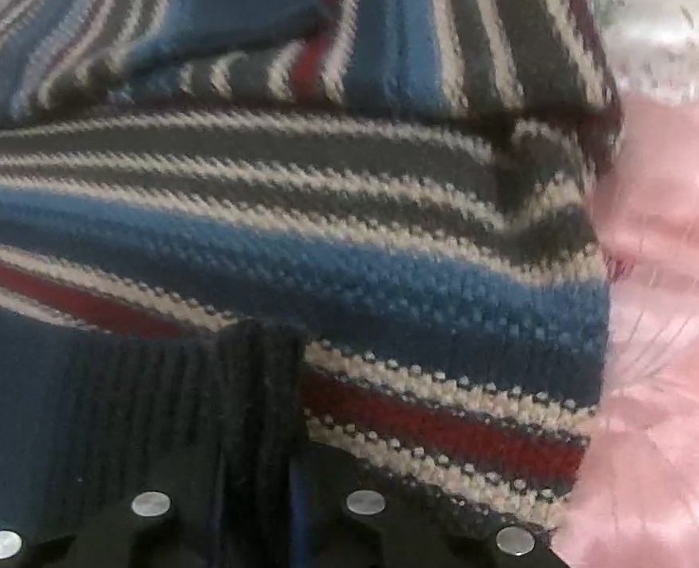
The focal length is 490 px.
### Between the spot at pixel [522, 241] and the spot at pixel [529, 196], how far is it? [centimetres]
~1.4cm

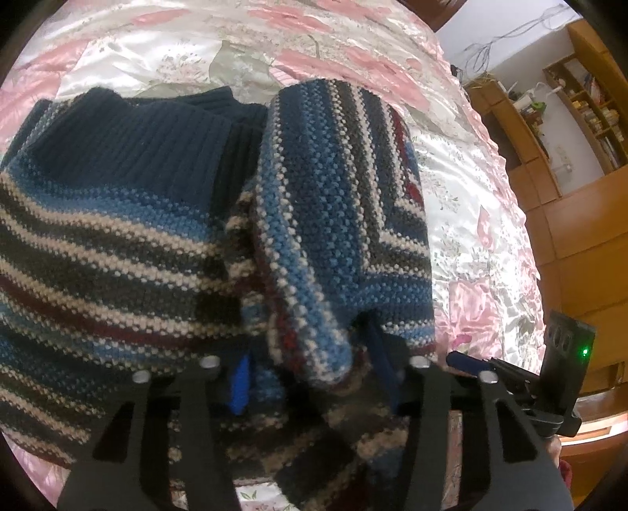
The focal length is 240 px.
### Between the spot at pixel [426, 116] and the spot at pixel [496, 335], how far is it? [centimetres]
~38.7cm

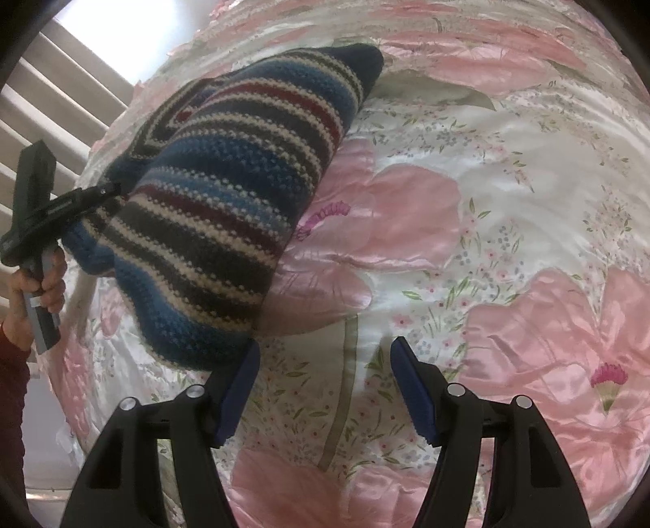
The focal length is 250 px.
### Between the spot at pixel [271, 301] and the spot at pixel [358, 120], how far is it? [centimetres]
~17.4cm

